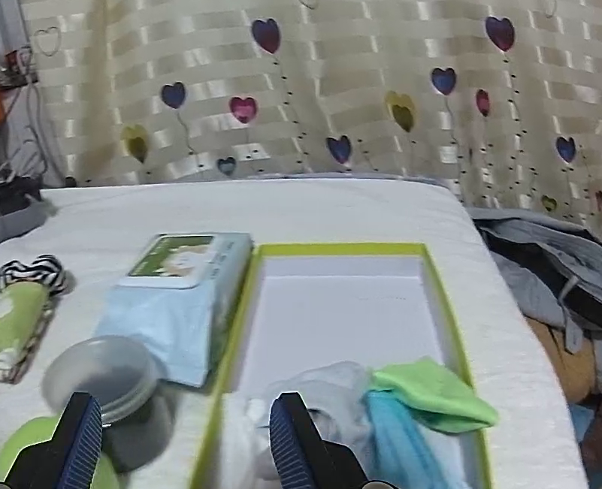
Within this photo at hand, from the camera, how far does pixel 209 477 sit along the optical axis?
0.674 feet

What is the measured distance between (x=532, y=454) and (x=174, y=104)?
0.724m

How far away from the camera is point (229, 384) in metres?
0.283

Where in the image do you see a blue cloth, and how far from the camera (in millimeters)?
[418,454], 213 millimeters

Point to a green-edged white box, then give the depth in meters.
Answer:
(343, 304), 0.385 meters

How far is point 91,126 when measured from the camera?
728 mm

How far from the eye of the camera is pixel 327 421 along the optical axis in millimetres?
207

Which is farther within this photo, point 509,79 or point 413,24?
point 509,79

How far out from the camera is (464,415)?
226 mm

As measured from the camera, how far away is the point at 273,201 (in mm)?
585

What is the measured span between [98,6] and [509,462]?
818 millimetres

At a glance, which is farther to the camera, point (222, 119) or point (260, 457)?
point (222, 119)

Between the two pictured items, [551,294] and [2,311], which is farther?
[551,294]

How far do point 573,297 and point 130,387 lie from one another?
601 millimetres

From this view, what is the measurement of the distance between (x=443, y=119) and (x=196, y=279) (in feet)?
2.009

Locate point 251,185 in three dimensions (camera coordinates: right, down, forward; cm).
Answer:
(-6.7, -8.2, 63.5)

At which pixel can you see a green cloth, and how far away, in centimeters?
(437, 394), 23.8 centimeters

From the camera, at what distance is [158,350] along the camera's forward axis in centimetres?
28.3

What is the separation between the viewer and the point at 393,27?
71.1 centimetres

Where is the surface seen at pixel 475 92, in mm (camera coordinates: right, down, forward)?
(322, -269, 757)
